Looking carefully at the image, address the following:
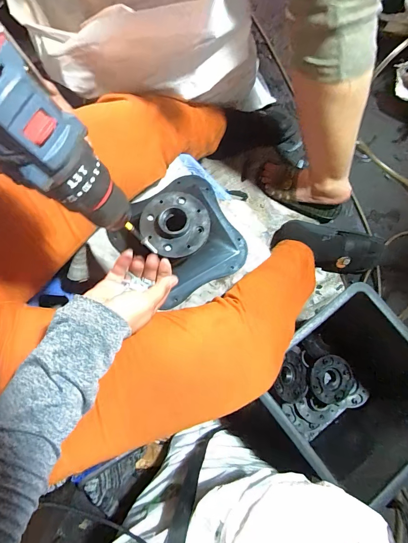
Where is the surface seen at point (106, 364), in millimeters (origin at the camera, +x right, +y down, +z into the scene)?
(-99, 95, 320)

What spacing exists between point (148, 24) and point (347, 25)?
0.27m

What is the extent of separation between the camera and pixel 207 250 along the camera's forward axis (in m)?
0.49

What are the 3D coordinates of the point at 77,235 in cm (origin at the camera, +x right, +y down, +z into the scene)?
(-18.2, -5.2, 44.9)

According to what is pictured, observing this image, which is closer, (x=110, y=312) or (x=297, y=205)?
(x=110, y=312)

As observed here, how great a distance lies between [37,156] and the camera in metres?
0.19

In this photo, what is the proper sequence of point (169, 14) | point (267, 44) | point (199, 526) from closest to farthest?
point (169, 14)
point (199, 526)
point (267, 44)

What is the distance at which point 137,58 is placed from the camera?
1.469 feet

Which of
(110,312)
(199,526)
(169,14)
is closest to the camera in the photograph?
(110,312)

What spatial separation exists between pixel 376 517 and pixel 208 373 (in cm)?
29.0

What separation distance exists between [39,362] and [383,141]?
953 millimetres

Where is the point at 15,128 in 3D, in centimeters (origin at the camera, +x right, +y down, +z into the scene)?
(-10.6, -8.1, 17.6)

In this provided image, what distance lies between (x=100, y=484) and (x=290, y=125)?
926mm

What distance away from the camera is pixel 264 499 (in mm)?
430

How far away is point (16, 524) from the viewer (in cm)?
25.7

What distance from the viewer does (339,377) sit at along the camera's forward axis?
66.1 cm

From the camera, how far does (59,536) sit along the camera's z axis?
0.64 metres

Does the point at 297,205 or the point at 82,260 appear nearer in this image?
the point at 82,260

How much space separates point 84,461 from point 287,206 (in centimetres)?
67.9

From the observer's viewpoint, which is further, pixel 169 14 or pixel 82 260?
pixel 82 260

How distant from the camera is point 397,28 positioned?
825 millimetres

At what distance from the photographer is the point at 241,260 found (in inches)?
19.85

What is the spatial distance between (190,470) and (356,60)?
72.0 centimetres
